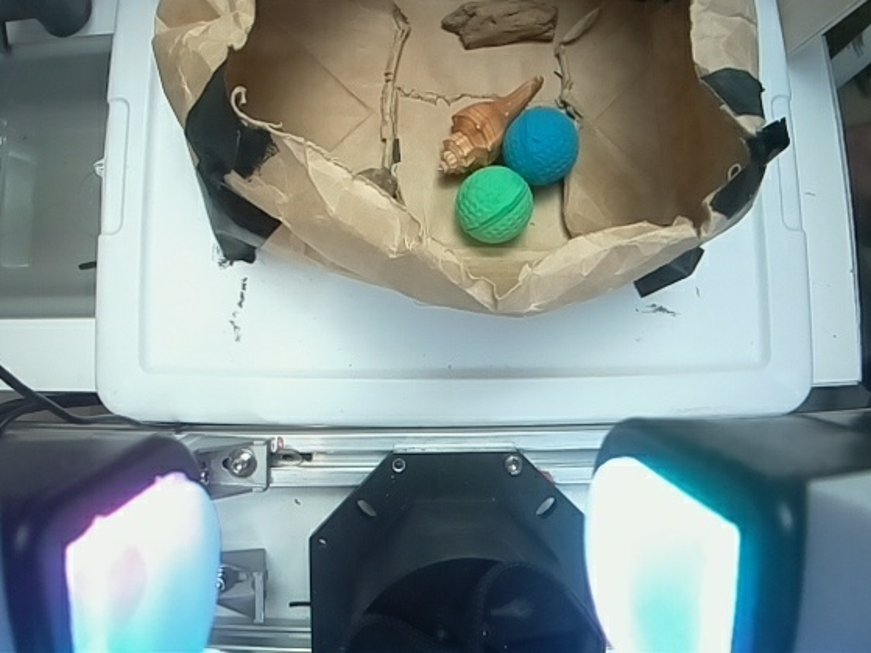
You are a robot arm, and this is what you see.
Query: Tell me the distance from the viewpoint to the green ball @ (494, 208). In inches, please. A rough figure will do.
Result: 10 in.
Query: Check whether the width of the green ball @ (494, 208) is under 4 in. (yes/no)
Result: Yes.
